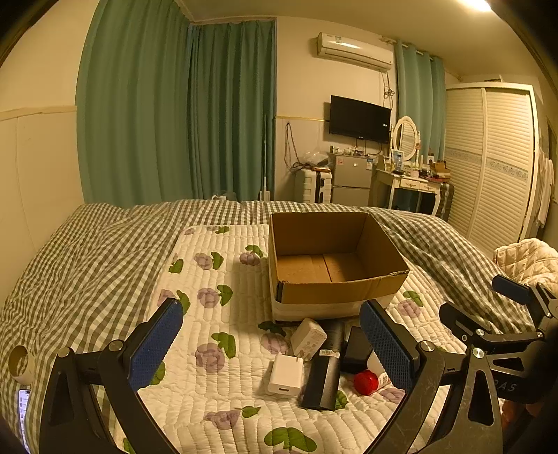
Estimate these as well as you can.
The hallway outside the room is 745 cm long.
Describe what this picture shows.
A black gripper with blue pads reaches over a bed with a floral quilt, where an open cardboard box sits behind several small white and black items and a red round object, with green curtains, a wall-mounted TV, a dressing table and a white wardrobe in the background.

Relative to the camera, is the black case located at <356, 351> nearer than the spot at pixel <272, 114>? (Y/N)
Y.

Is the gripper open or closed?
The gripper is open.

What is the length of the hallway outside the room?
745 cm

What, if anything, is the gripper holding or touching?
Nothing

